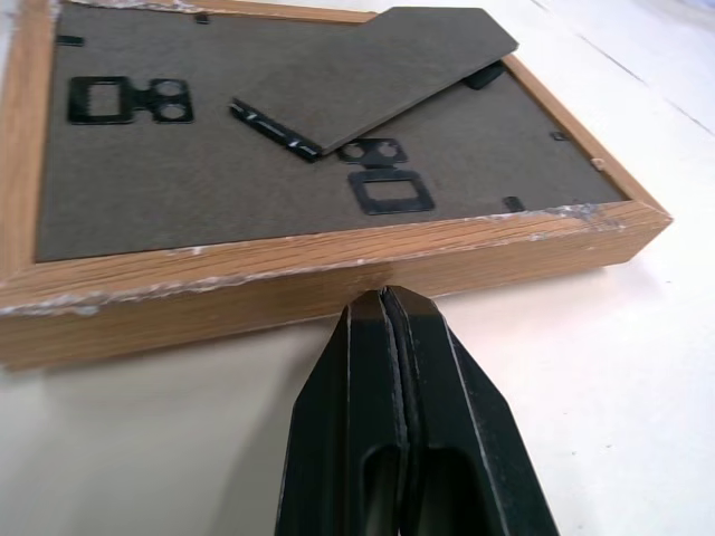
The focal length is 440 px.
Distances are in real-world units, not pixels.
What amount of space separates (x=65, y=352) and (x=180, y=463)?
3.0cm

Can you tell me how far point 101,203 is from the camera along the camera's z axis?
87mm

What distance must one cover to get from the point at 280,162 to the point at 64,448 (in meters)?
0.08

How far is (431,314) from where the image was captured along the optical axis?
0.267ft

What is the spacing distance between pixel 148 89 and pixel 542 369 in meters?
0.13

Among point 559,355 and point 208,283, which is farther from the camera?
point 559,355

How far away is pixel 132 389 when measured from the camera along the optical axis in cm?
9.3

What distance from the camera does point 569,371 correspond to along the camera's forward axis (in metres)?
0.12

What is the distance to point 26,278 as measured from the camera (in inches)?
2.85

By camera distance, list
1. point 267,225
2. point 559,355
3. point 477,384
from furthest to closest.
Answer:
point 559,355
point 267,225
point 477,384

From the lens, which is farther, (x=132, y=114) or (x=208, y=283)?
(x=132, y=114)

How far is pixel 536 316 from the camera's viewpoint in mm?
137

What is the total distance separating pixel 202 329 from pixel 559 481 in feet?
0.29

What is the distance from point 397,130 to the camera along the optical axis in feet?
0.43

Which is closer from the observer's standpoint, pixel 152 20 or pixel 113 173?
pixel 113 173

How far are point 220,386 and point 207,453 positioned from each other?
14 mm

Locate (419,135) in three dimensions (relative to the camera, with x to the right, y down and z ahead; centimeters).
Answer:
(2.1, -4.0, 13.3)

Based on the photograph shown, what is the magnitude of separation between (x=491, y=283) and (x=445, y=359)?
2.27 inches

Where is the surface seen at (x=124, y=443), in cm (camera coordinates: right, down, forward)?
(-4.5, 3.5, 8.6)

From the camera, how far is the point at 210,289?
3.12 inches

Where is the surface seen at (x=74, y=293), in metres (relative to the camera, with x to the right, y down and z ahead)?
(-0.046, 0.004, 0.073)

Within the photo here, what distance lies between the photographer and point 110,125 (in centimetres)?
10.4

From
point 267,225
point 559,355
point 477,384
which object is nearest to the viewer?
point 477,384
